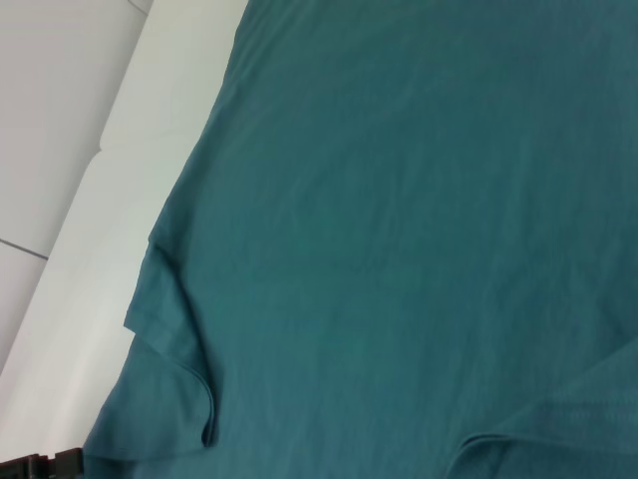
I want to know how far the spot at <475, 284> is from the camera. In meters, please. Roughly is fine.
0.33 m
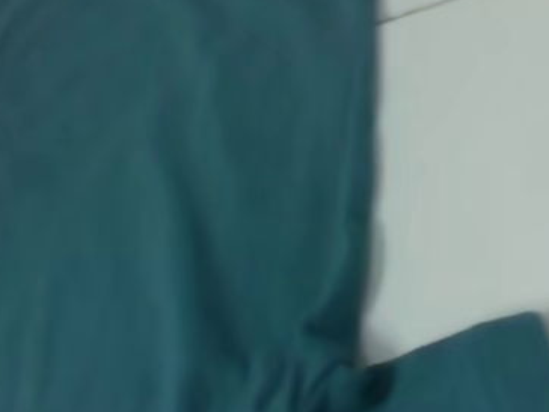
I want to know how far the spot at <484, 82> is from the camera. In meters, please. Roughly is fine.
0.33 m
